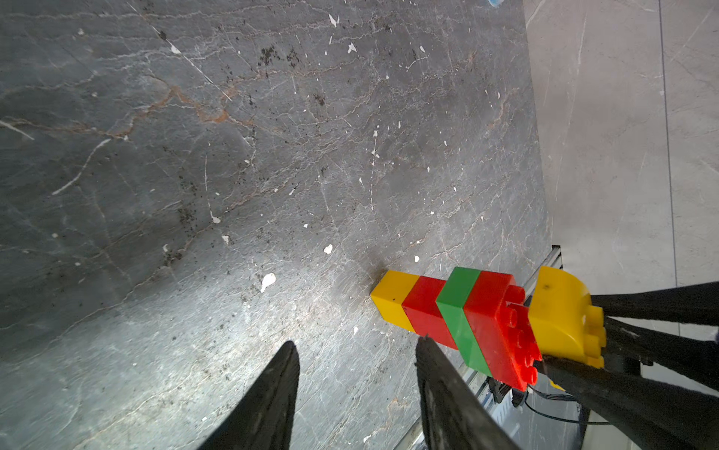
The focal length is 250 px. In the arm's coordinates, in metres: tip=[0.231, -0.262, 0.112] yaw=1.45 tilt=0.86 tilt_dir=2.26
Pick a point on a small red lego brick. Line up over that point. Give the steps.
Small red lego brick: pixel (495, 311)
Going straight down, the gripper lands at: (267, 308)
Offset right in the picture ≈ 0.086 m
Offset up in the picture ≈ 0.005 m
Picture right, in the arm's axes = (cos(yaw), sin(yaw)) = (cos(1.45), sin(1.45)) = (0.121, 0.993)
Picture up, in the arm's axes = (-sin(yaw), cos(yaw)) = (-0.993, 0.121)
Move = offset right × picture right + offset up × picture up = 0.086 × (0.121, 0.993) + 0.005 × (-0.993, 0.121) = (0.005, 0.086) m
Target = tip + move = (0.231, -0.262) + (0.005, 0.086) = (0.236, -0.176) m
Distance to move = √(0.005² + 0.086²) = 0.086 m
Lined up before the move (within 0.02 m)? 0.086 ≥ 0.02, so no
